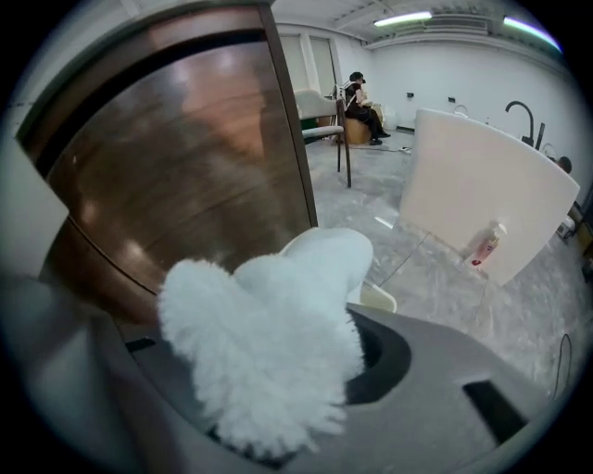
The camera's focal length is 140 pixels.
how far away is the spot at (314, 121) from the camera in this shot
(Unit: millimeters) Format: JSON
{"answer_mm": 2833}
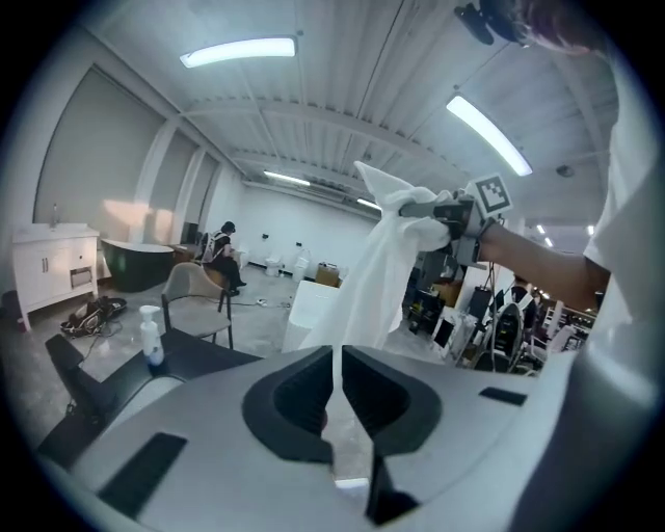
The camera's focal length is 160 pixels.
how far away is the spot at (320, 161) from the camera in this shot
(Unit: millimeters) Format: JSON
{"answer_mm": 3739}
